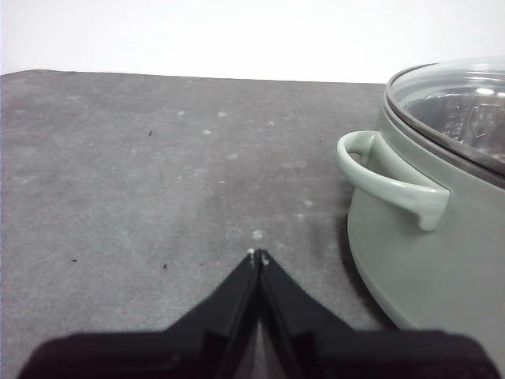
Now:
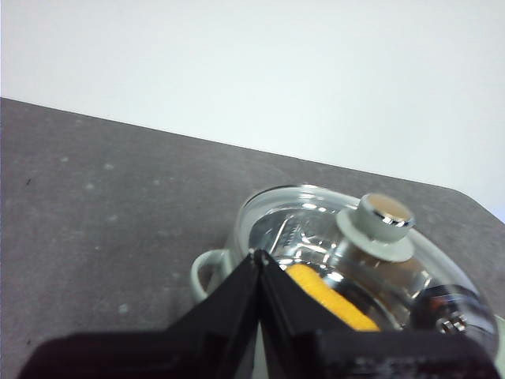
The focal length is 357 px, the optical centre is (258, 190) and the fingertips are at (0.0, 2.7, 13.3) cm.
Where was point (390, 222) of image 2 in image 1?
out of view
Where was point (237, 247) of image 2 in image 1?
[395, 125]
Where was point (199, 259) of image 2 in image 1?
[345, 139]
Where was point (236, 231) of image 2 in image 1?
[387, 110]
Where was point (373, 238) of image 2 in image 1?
out of view
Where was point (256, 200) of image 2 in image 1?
[403, 81]
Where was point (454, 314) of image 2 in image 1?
out of view
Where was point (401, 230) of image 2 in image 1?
out of view
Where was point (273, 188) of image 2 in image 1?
[419, 67]
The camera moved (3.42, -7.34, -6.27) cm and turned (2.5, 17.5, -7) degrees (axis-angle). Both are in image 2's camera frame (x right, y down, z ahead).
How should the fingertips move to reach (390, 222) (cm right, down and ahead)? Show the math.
Match in image 1: out of view, so can't triangulate
Depth ≈ 28.4 cm
Right of the camera = (x - centre x) * depth / focal length = (390 - 258) * 28.4 / 357 = 10.5 cm
Down from the camera = (y - centre y) * depth / focal length = (222 - 190) * 28.4 / 357 = 2.5 cm
Offset = (right, down, depth) - fingertips = (10.5, 2.5, 28.4) - (0.0, 2.7, 13.3) = (10.5, -0.2, 15.1) cm
Would the fingertips close on that exact spot? no
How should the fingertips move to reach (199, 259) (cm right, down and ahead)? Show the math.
Match in image 1: (345, 139)
Lens distortion: small
Corrected for the turn = (345, 139) rotated by (-2.5, -17.5, 7) degrees = (239, 160)
Disparity in y = 160 - 259 = -99 px
Pixels from centre = 160 - 190 = -30 px
Depth = (focal length * move down - pixels from centre * move ahead) / disparity = (357 * (-7.34) - (-30) * (-6.27)) / (-99) = (-2620.38 - 188.1) / (-99) = -2808.48 / (-99) = 28.4 cm
Right of the camera = (x - centre x) * depth / focal length = (199 - 258) * 28.4 / 357 = -4.7 cm
Down from the camera = (y - centre y) * depth / focal length = (259 - 190) * 28.4 / 357 = 5.5 cm
Offset = (right, down, depth) - fingertips = (-4.7, 5.5, 28.4) - (0.0, 2.7, 13.3) = (-4.7, 2.8, 15.1) cm
Would the fingertips close on that exact spot? no
